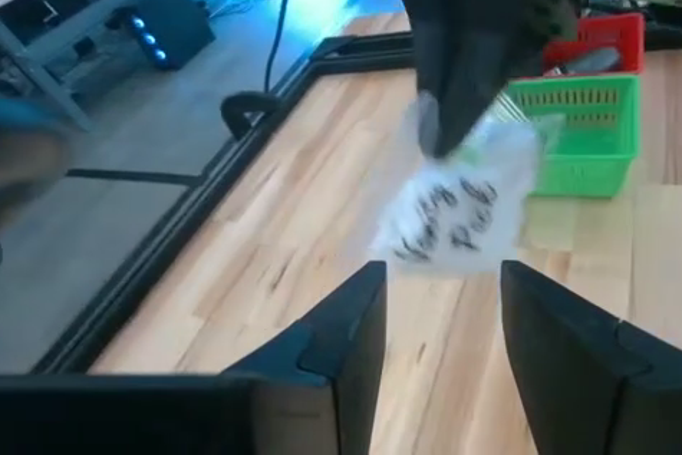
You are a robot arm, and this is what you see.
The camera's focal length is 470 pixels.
Relative to my gripper, is the green basket at (598,101) on the left or the right? Answer: Right.
Quick check: fingertips to the green basket at (598,101), along the approach axis, how far (millimeters)? Answer: 347 millimeters.
